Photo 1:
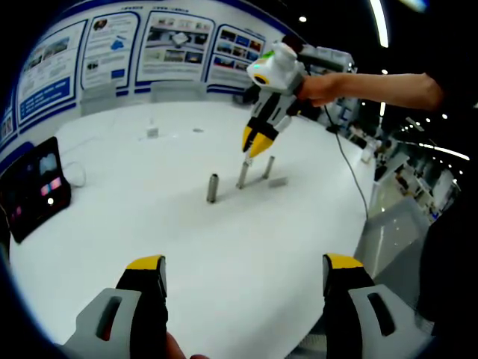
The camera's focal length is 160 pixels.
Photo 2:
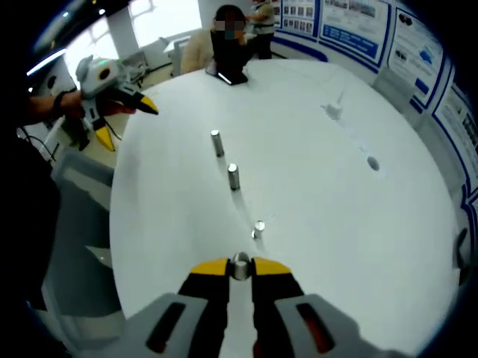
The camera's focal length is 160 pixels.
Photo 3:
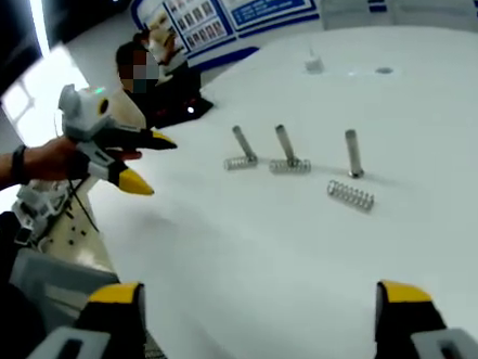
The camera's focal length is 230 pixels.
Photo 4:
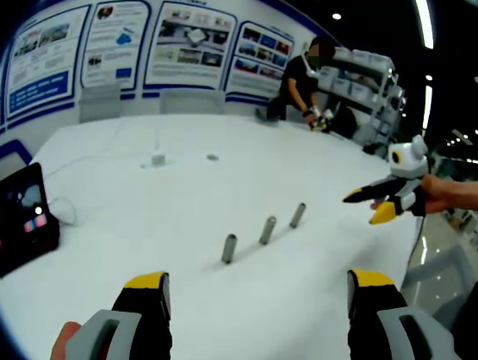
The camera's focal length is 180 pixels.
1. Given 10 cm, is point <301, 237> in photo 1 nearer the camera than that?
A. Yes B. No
B. No
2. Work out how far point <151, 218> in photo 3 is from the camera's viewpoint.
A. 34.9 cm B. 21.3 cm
A. 34.9 cm
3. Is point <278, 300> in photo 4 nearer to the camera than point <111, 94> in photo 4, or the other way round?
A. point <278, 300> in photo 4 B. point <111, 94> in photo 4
A. point <278, 300> in photo 4
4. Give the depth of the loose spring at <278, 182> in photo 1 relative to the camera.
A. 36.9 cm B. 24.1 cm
A. 36.9 cm
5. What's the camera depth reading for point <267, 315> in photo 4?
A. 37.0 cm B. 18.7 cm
B. 18.7 cm
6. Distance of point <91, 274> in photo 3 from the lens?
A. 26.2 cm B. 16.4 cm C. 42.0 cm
A. 26.2 cm
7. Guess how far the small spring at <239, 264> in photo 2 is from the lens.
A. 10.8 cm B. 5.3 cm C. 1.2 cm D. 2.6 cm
A. 10.8 cm
